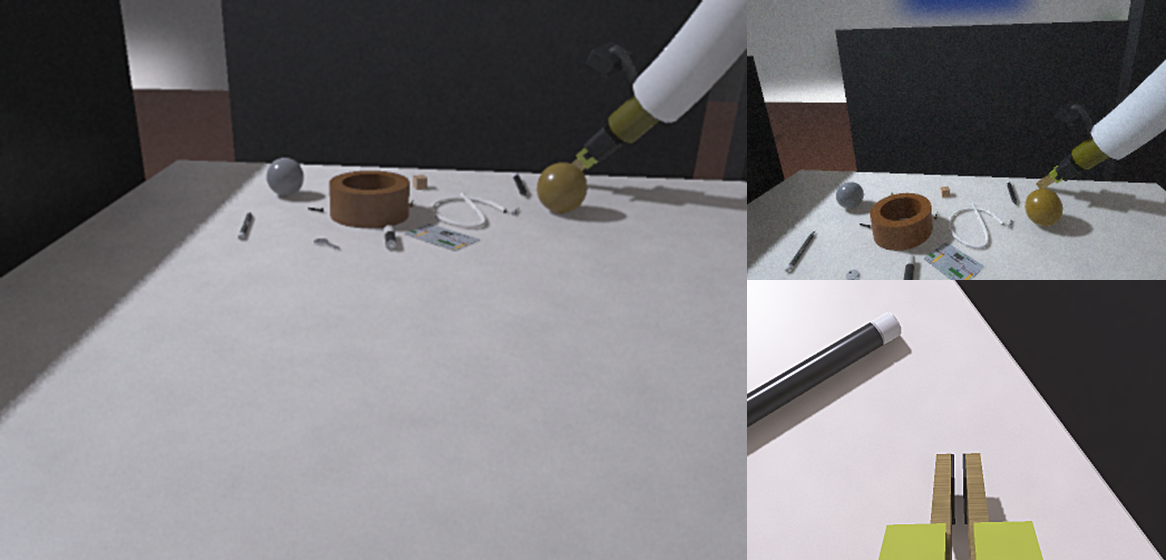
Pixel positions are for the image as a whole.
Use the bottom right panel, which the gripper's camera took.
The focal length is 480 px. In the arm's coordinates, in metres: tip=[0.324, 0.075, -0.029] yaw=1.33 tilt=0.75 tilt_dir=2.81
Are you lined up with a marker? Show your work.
Marker: pixel (793, 383)
Spot straight below the gripper: (956, 481)
Gap right in the picture ≈ -0.066 m
Gap up in the picture ≈ 0.036 m
Picture right, in the arm's axes = (cos(yaw), sin(yaw)) = (cos(1.33), sin(1.33)) = (0.238, 0.971)
Picture up, in the arm's axes = (-sin(yaw), cos(yaw)) = (-0.971, 0.238)
Move = gap right * picture right + gap up * picture up = -0.066 * (0.238, 0.971) + 0.036 * (-0.971, 0.238) = (-0.051, -0.056) m
Target = tip + move = (0.324, 0.075) + (-0.051, -0.056) = (0.273, 0.019) m
Length of the move = sqrt((-0.051)^2 + (-0.056)^2) = 0.076 m
Lined up (within 0.02 m)? 0.076 >= 0.02, so no
